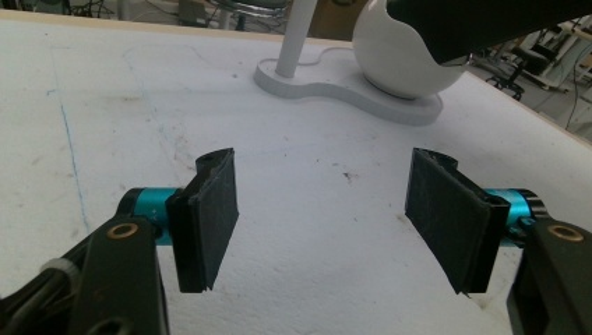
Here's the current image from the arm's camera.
<question>does the bowl at 401,63 exceed 0.5 metres in distance from the camera</question>
<answer>no</answer>
<question>What depth does the camera see the spot at 154,28 at? I need it in meters. Digits only.</question>
<answer>0.331</answer>
<question>Tell me the distance from the viewpoint to the spot at 450,41. I need it in meters. Digits only.</question>
<answer>0.287</answer>
